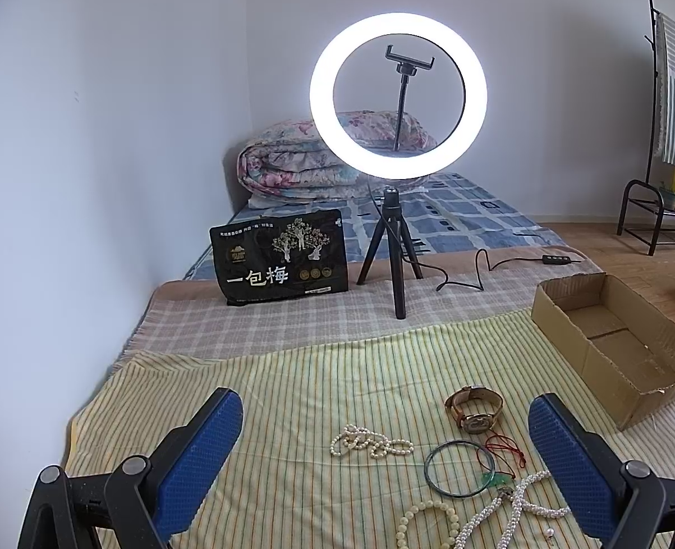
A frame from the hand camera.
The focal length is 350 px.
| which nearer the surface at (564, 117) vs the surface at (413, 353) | The surface at (413, 353). |
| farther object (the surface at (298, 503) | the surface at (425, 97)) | The surface at (425, 97). |
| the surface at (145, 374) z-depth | 45.0 centimetres. |
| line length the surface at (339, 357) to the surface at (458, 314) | 20.5 centimetres. |
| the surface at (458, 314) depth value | 52.1 centimetres. |
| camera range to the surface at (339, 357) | 45.9 centimetres. |
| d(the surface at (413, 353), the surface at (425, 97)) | 151.4 centimetres. |
